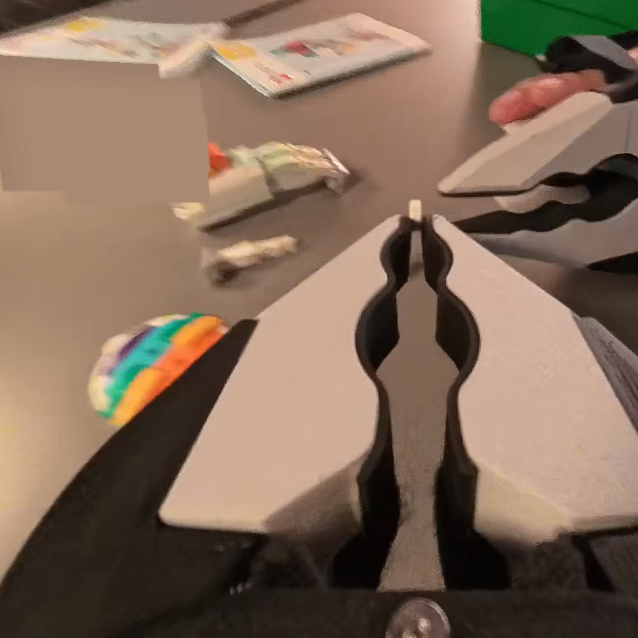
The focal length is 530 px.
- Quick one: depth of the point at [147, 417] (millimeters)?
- 85 millimeters
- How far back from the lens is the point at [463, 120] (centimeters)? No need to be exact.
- 39 centimeters
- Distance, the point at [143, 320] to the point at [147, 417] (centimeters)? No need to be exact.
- 22 centimeters
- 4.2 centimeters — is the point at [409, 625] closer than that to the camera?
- no
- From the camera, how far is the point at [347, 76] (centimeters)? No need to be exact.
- 46 centimeters
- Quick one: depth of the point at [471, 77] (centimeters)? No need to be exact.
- 44 centimeters
